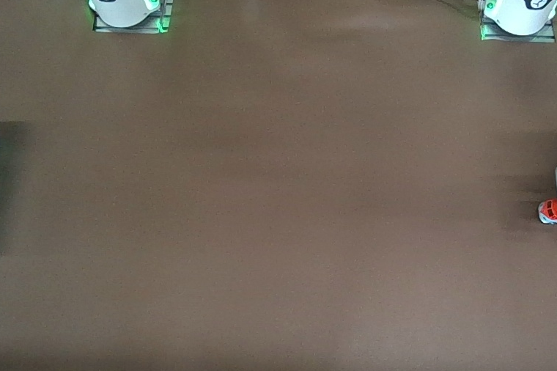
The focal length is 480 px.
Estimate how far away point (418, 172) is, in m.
1.122
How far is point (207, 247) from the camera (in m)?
1.065
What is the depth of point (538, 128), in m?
1.161
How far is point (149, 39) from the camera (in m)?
1.239
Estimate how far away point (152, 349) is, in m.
0.998
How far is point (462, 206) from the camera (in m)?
1.098
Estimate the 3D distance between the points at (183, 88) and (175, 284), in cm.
48.7
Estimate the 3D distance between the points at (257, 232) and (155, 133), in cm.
35.5
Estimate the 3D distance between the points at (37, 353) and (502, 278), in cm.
100.0
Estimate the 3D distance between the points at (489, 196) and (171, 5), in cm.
95.6
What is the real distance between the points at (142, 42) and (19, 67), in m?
0.316
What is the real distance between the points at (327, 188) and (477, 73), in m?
0.484
